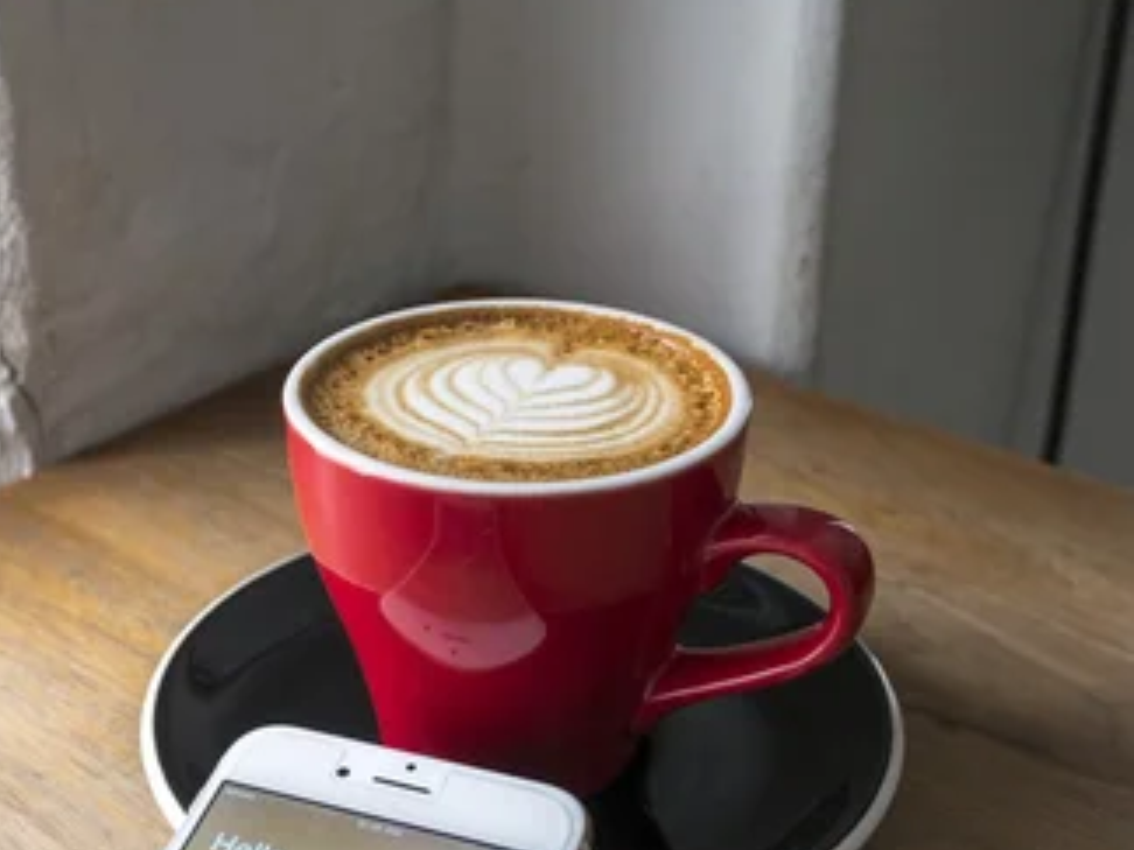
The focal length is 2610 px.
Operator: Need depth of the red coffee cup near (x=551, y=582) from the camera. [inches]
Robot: It's about 17.1 in away.
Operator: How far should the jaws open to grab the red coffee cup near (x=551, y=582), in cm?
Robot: 9.5 cm wide.
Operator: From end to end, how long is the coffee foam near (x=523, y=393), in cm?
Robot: Maybe 7.7 cm.
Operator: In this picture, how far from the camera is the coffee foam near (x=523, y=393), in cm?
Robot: Roughly 47.1 cm from the viewpoint.
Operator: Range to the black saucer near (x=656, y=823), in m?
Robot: That's 0.458 m.
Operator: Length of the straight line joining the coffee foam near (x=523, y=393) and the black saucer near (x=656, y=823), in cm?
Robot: About 8.1 cm, straight-line.
